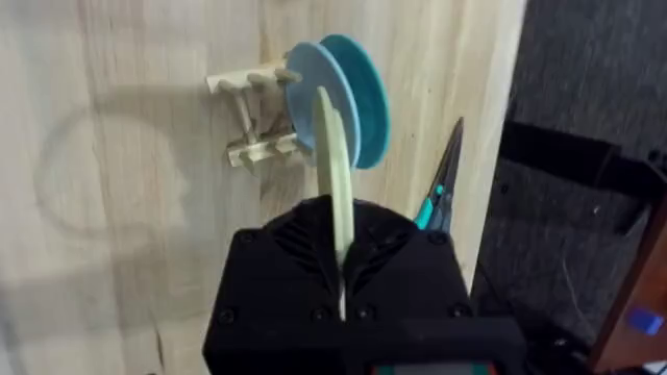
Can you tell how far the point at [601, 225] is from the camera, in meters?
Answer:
2.337
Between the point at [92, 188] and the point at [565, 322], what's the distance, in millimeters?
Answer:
2924
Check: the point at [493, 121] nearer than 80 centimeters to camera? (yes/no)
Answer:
yes
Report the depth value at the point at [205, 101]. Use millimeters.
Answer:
339
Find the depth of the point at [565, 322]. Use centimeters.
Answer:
251.0
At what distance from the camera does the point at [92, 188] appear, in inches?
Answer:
12.7
